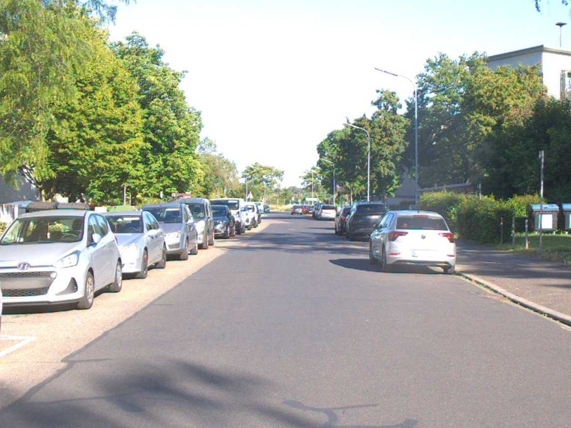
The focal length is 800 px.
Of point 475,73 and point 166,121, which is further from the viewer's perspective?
point 475,73

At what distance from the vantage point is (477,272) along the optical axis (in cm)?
1855

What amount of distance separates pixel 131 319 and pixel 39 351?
2.49 metres

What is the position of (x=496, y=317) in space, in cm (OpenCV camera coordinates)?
(300, 141, 1141)

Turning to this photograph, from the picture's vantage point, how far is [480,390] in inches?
269

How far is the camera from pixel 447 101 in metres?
76.6

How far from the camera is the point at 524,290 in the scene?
1508 cm

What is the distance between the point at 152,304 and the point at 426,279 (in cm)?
650

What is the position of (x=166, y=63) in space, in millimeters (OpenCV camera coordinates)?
(-7453, -8976, 50421)

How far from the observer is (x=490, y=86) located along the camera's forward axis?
70817 millimetres

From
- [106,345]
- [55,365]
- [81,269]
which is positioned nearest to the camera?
[55,365]

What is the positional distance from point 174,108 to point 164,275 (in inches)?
1289

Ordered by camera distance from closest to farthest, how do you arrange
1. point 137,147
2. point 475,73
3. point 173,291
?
1. point 173,291
2. point 137,147
3. point 475,73

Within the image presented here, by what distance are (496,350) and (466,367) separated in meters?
1.10

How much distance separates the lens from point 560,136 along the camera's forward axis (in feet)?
134

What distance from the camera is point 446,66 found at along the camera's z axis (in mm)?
77448

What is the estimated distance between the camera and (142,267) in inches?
680

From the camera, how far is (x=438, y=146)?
251 ft

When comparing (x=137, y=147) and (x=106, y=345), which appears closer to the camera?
(x=106, y=345)

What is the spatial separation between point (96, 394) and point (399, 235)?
12746mm

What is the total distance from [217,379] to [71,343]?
277 centimetres

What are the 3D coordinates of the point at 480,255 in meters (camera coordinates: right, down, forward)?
(5.70, 1.15, 23.32)

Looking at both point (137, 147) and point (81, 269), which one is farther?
point (137, 147)
